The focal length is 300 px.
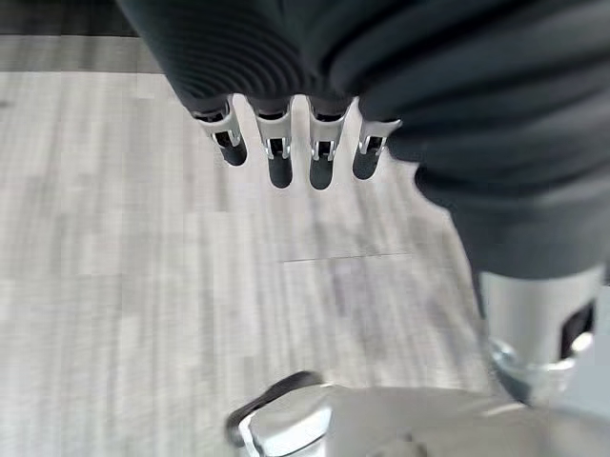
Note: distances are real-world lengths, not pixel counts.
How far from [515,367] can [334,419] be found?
20.5cm

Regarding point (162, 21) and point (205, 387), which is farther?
point (205, 387)

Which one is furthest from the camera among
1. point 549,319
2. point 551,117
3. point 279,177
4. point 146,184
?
point 146,184

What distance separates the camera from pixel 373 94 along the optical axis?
0.256 feet

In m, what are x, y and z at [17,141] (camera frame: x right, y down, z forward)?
(-0.606, -0.216, 0.610)

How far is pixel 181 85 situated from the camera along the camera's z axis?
8.3cm

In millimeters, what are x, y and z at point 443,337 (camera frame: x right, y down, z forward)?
(258, 180, 583)

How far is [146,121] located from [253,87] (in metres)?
0.728

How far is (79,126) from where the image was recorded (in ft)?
2.111

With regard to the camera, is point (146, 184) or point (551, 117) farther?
point (146, 184)

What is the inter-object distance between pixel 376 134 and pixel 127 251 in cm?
54.8

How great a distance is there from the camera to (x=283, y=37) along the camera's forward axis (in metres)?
0.061

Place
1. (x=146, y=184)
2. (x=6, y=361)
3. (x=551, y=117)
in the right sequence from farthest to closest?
(x=146, y=184)
(x=6, y=361)
(x=551, y=117)

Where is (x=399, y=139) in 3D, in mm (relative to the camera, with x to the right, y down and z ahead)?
(26, -32, 89)

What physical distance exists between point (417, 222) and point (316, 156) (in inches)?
22.21

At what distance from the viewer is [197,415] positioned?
48.4 centimetres

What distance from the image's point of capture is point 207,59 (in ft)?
0.225

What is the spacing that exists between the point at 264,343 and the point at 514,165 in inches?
20.72

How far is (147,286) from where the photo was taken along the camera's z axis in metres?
0.545

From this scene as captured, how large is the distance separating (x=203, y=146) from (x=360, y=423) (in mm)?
631

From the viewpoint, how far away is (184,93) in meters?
0.091

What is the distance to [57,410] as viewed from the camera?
46.2 centimetres

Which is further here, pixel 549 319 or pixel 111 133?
pixel 111 133
